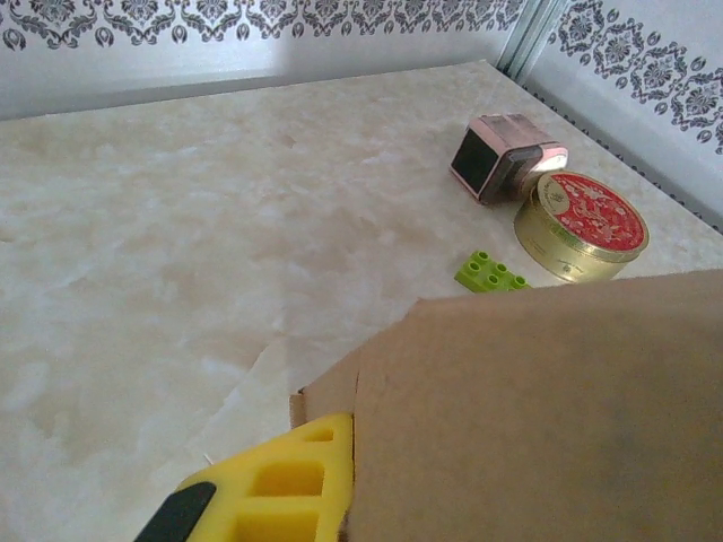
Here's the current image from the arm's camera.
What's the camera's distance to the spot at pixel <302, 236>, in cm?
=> roughly 32.0 centimeters
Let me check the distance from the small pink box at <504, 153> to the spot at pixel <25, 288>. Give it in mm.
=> roughly 341 millimeters
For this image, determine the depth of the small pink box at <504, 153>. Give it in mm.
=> roughly 358 millimeters
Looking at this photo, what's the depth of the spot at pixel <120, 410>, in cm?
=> roughly 21.6 centimeters
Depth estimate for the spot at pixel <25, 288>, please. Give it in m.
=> roughly 0.244 meters
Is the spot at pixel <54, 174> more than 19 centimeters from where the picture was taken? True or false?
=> true
